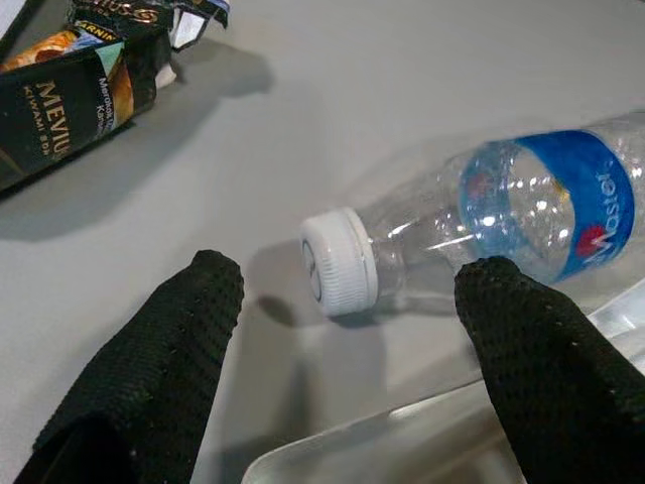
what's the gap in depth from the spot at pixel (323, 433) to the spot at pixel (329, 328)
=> 25 mm.
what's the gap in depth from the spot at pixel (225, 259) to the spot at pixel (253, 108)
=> 96 mm.
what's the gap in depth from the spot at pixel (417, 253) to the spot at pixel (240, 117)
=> 50 mm.
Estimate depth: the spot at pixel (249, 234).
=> 156 mm.
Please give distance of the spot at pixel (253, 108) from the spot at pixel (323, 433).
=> 143 mm.
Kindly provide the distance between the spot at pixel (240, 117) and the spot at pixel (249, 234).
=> 64 mm.
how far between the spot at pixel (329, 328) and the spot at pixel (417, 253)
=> 40 mm.
